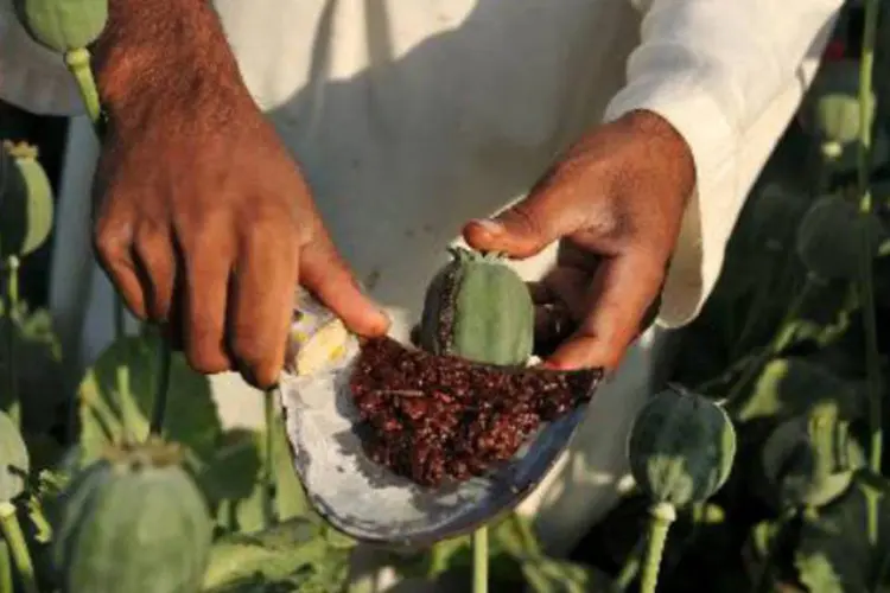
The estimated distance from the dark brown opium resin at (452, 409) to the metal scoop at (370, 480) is 0.3 feet.
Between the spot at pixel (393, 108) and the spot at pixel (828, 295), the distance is 1.6 feet.
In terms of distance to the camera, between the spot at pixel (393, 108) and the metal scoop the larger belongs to the spot at pixel (393, 108).
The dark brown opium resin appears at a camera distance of 4.2 feet.
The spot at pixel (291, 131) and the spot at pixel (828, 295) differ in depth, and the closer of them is the spot at pixel (291, 131).
